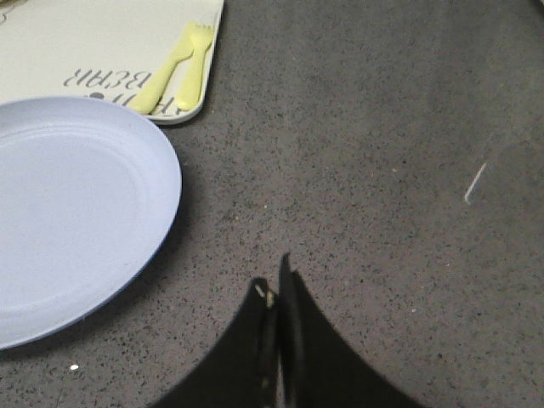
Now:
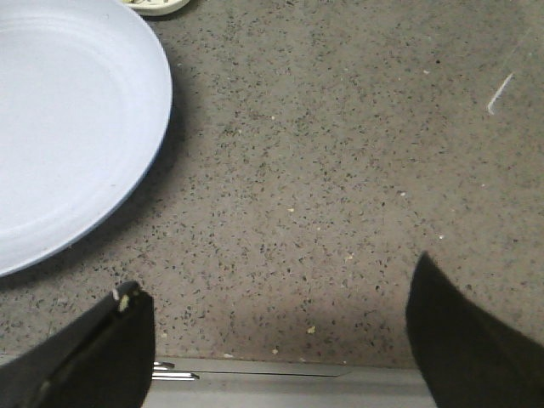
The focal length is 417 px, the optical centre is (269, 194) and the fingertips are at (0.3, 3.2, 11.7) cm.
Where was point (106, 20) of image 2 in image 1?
[128, 128]
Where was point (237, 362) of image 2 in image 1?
out of view
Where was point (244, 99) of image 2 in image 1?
[241, 191]
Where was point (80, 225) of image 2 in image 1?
[95, 299]
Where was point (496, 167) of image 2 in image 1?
[459, 249]
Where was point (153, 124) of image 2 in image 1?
[163, 212]
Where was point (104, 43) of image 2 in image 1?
[125, 146]
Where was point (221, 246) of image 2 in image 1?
[218, 319]
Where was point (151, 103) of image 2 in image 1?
[162, 195]
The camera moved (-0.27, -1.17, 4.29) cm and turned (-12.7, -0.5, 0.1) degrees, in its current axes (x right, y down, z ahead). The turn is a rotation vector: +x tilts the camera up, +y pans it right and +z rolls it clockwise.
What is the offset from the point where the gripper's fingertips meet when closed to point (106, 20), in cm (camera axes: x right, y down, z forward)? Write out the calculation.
Match in image 1: (128, 128)
Lens distortion: small
Without the rotation = (128, 128) rotated by (12.7, 0.5, -0.1) degrees = (123, 29)
Disparity in x = 123 - 106 = 17 px
Pixels from centre = 123 - 269 = -146 px
Depth = (focal length · move right - pixels from centre · move ahead) / disparity = (417 · (-0.27) - (-146) · 4.29) / 17 = (-112.59 - (-626.34)) / 17 = 513.75 / 17 = 30.2 cm
Right of the camera ≈ -11.6 cm
Down from the camera ≈ -12.4 cm
From the fingertips = (right, down, depth) - fingertips = (-11.6, -12.4, 30.2) - (0.3, 3.2, 11.7) = (-11.9, -15.6, 18.5) cm
Between the fingers? no
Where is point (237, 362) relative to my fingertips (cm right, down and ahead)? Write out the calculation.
Match in image 1: out of view, so can't triangulate
Depth ≈ 22.1 cm
Right of the camera = (x - centre x) · depth / focal length = (237 - 269) · 22.1 / 417 = -1.7 cm
Down from the camera = (y - centre y) · depth / focal length = (362 - 194) · 22.1 / 417 = 8.9 cm
From the fingertips = (right, down, depth) - fingertips = (-1.7, 8.9, 22.1) - (0.3, 3.2, 11.7) = (-2.0, 5.7, 10.4) cm
Between the fingers? no
